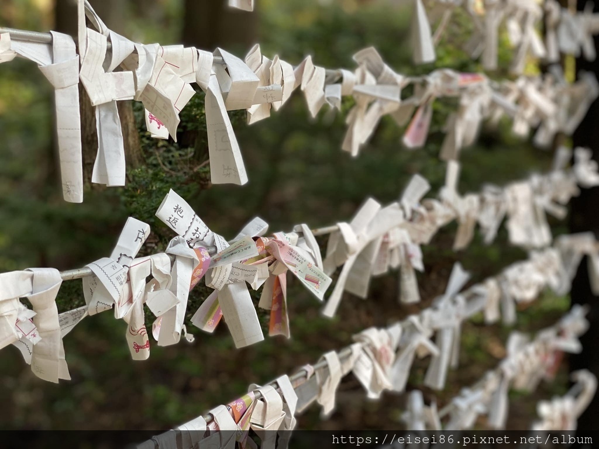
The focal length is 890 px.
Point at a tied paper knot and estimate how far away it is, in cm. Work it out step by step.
Position in the image: (216, 273)
Opposite edges: (172, 191), (250, 344)
Size in the image = √((250 − 172)² + (344 − 191)²) = 172 px
True size ≈ 13.0 cm
Distance = focal length × true size / size in the image = 890 × 13.0 / 172 = 67.3 cm
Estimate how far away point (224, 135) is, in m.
0.656
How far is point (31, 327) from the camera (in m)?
0.592
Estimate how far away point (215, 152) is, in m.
0.662
